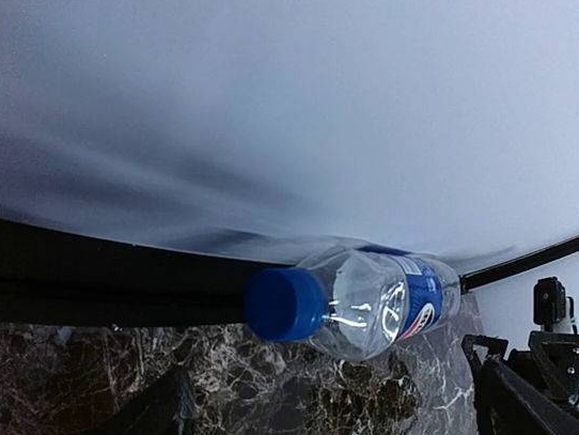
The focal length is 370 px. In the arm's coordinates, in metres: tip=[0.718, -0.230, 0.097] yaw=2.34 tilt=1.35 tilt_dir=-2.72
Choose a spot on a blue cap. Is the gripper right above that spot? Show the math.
Blue cap: pixel (285, 301)
Spot straight below the gripper: (188, 398)
Error right in the image ≈ 0.009 m
Error up in the image ≈ 0.038 m
Image right, in the arm's axes = (cos(yaw), sin(yaw)) = (cos(2.34), sin(2.34)) = (-0.696, 0.718)
Image up, in the arm's axes = (-sin(yaw), cos(yaw)) = (-0.718, -0.696)
Move = error right × image right + error up × image up = 0.009 × (-0.696, 0.718) + 0.038 × (-0.718, -0.696) = (-0.034, -0.020) m
Goal = tip + move = (0.718, -0.230) + (-0.034, -0.020) = (0.684, -0.250) m
Distance to move = √((-0.034)² + (-0.020)²) = 0.039 m
Lined up (within 0.02 m)? 0.039 ≥ 0.02, so no
